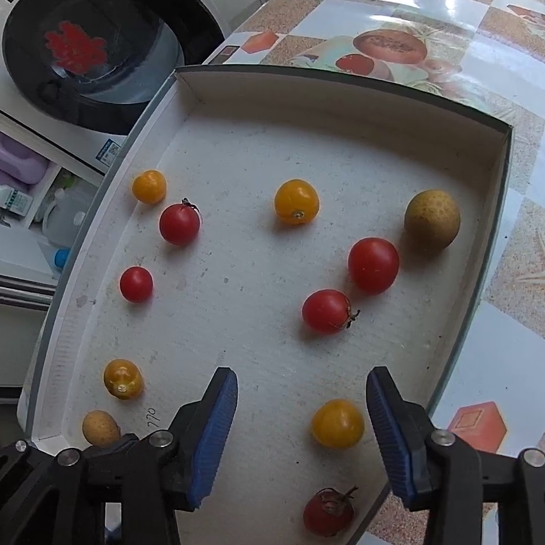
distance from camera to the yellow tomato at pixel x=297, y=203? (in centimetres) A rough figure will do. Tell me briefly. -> The estimated depth of the yellow tomato at pixel x=297, y=203 from the camera is 15 cm.
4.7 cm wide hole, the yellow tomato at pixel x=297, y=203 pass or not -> yes
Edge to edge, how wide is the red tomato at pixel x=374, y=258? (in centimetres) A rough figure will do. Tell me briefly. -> The physical width of the red tomato at pixel x=374, y=258 comes out to 2 cm.
